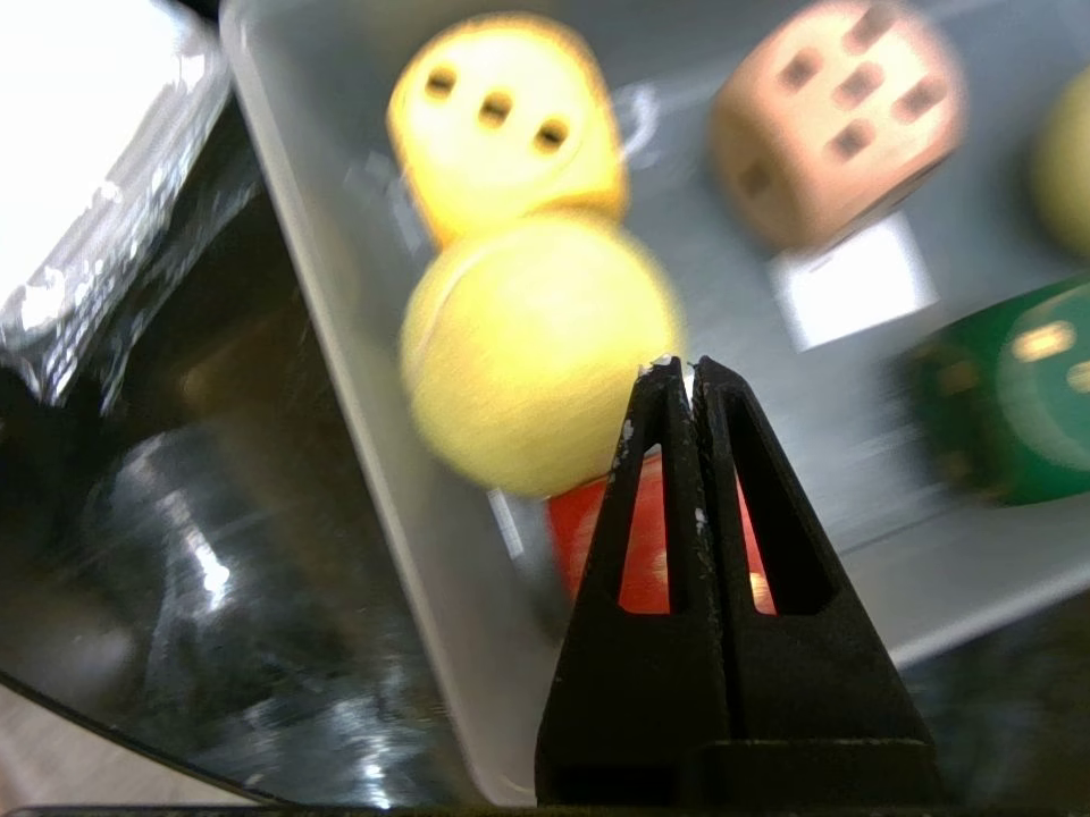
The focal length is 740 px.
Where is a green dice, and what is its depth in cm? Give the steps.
Pixel: (1056, 398)
Opposite edges: (1021, 296), (1086, 490)
Apparent size = √((1086 − 1021)² + (490 − 296)²) = 205 px
Physical size ≈ 4.9 cm
Distance from the camera = focal length × physical size / apparent size = 740 × 4.9 / 205 = 17.7 cm
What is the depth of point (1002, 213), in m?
0.229
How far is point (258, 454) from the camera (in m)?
0.219
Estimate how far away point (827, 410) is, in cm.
22.0
